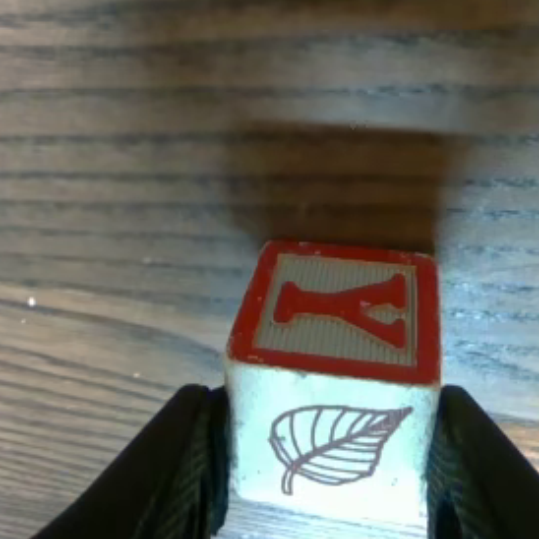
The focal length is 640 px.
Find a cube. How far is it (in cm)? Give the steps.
Location: (333, 351)
Opposite edges: (227, 372), (438, 390)
Span in pixels = √((438 − 227)² + (390 − 372)²) = 212 px
Actual span ≈ 2.9 cm
Depth = focal length × actual span / span in pixels = 640 × 2.9 / 212 = 8.8 cm
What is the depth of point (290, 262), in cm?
10.4
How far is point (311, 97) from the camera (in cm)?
9.7
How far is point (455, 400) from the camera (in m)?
0.085
